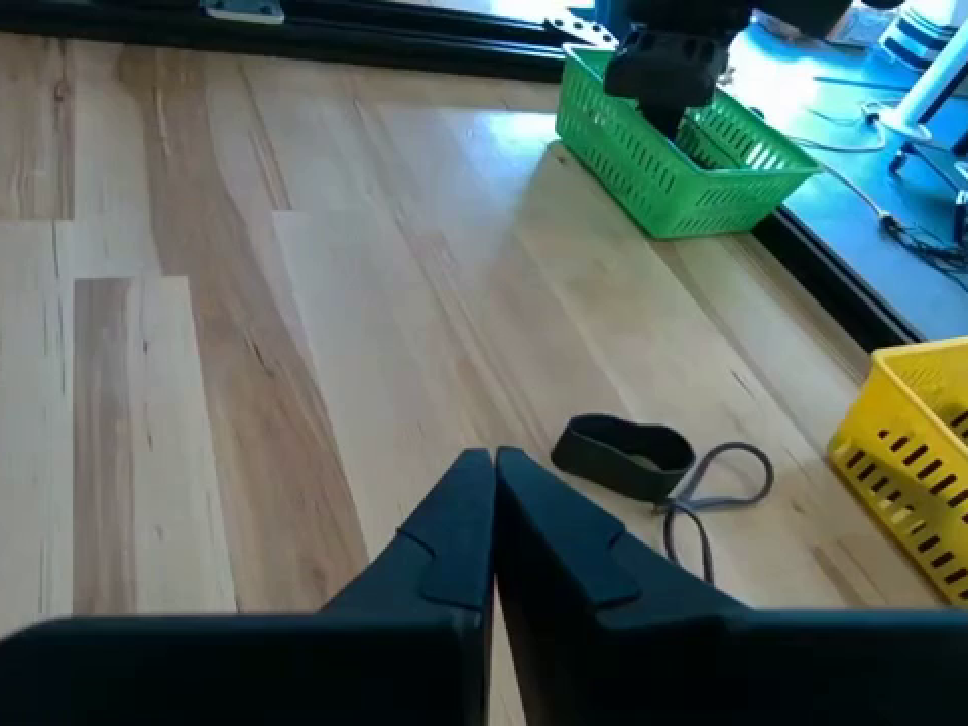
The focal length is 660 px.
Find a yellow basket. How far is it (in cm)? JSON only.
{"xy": [952, 440], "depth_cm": 24.7}
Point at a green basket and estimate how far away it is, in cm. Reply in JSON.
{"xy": [710, 198], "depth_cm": 38.1}
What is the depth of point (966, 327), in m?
2.192
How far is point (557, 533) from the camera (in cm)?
7.3
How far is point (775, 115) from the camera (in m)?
3.139
